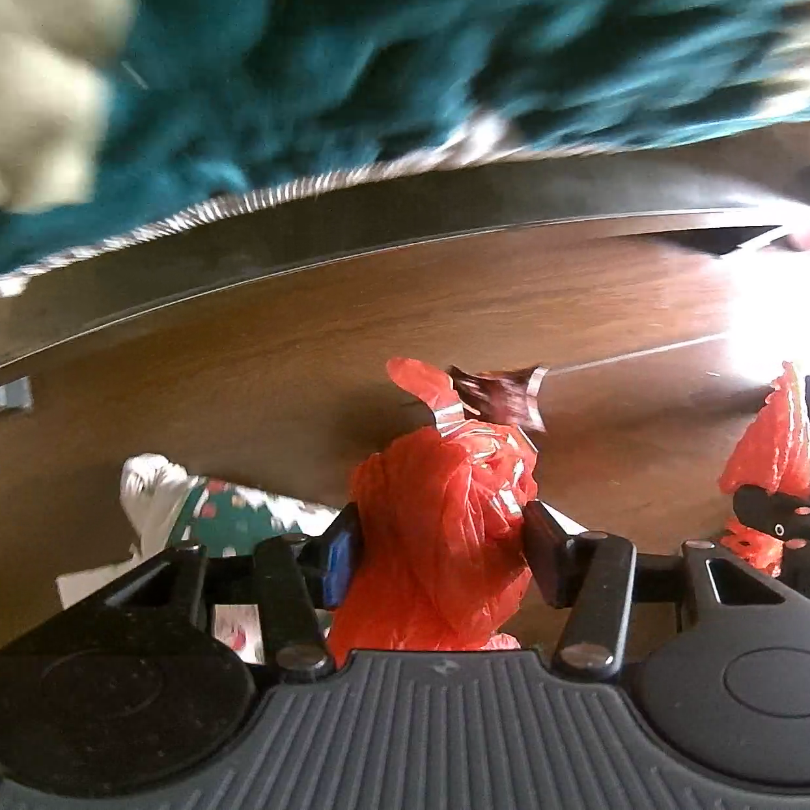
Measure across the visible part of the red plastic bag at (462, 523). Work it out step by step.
Actual span ≈ 4.4 cm
Edge pixels: (357, 509), (521, 532)
Span in pixels = √((521 − 357)² + (532 − 509)²) = 166 px
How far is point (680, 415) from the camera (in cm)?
33.0
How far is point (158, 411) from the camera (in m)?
0.278
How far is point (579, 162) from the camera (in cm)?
20.2
